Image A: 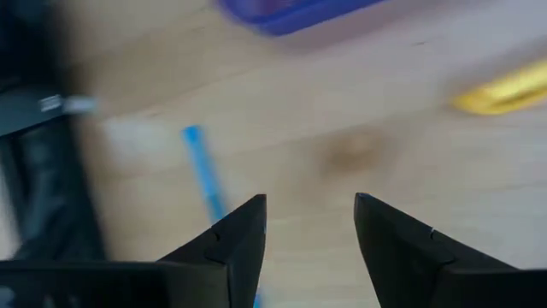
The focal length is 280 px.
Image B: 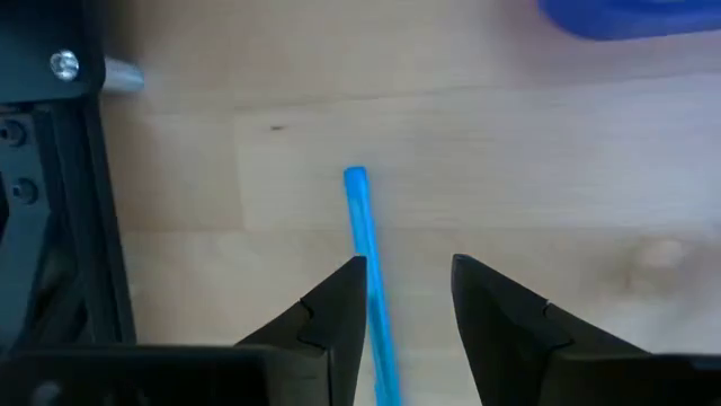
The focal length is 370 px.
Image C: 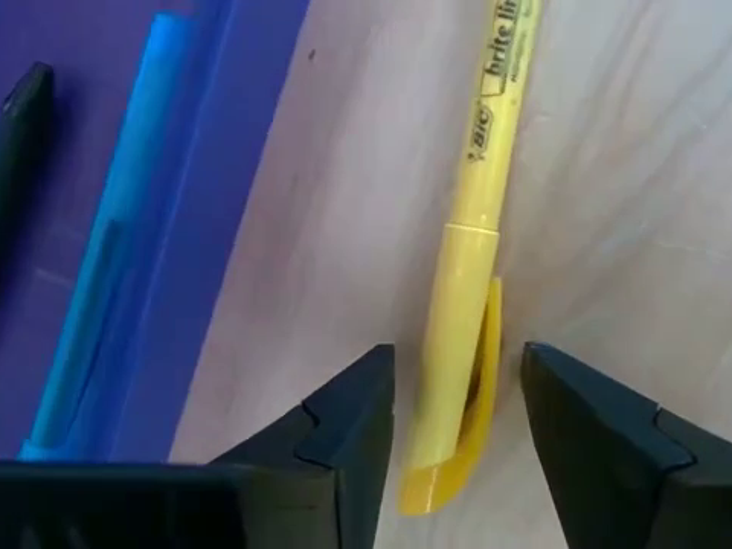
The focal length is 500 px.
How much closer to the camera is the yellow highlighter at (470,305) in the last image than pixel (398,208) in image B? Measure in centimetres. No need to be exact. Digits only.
4

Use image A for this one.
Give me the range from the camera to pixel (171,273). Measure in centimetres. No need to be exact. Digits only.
3

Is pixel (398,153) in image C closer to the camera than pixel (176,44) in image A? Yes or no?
yes

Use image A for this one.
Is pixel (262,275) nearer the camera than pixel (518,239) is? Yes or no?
no

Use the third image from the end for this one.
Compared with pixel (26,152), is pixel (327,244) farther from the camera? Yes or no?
no

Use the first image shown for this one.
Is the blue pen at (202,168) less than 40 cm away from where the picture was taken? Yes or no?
yes

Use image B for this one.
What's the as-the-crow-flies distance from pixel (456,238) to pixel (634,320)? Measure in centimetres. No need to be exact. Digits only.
7

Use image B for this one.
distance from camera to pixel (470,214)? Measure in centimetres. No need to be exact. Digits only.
13

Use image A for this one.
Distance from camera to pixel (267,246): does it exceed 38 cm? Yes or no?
no

